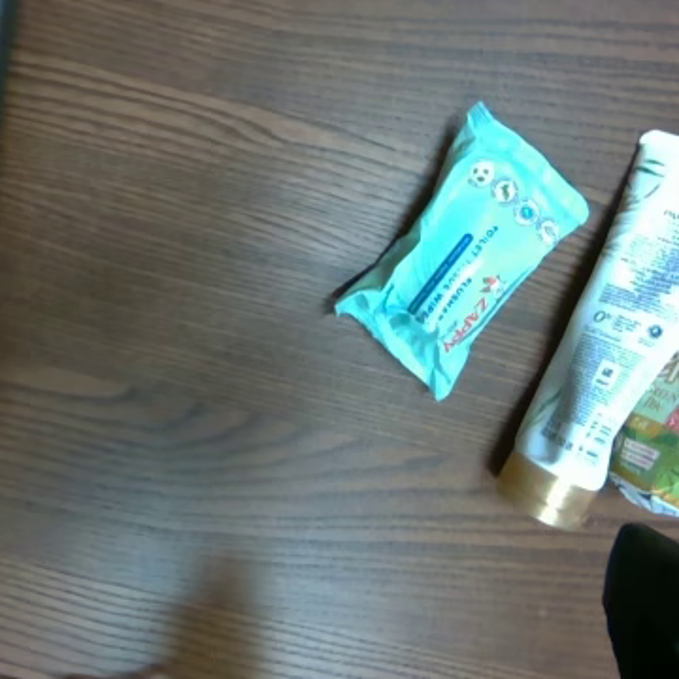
To get the gold cap seen at (546, 496) to the teal wipes packet seen at (504, 210), which way does it have to go in the frame: down or up?
A: up B: down
=> A: up
Does the gold cap seen at (546, 496) measure under 0.038 m across?
A: Yes B: No
=> A: Yes
